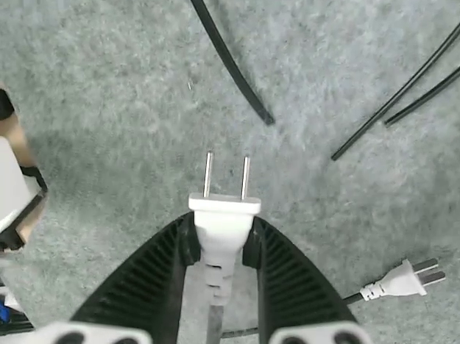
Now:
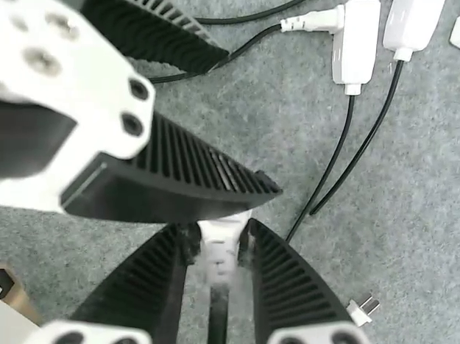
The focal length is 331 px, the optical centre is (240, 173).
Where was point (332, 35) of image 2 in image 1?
out of view
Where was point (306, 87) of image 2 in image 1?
out of view
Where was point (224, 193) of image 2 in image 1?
moved
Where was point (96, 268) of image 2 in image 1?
[91, 110]
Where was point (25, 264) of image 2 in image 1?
[17, 83]
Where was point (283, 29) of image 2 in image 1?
out of view
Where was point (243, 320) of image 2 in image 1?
hidden
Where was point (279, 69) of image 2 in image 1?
out of view
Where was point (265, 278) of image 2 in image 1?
on the gripper
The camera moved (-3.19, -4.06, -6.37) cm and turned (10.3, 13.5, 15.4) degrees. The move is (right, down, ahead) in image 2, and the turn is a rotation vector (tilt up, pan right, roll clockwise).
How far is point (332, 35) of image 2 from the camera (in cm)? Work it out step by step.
In image 1: out of view, so can't triangulate
Estimated depth ≈ 22.5 cm
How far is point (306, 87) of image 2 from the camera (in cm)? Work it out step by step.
In image 1: out of view, so can't triangulate
Estimated depth ≈ 23.1 cm
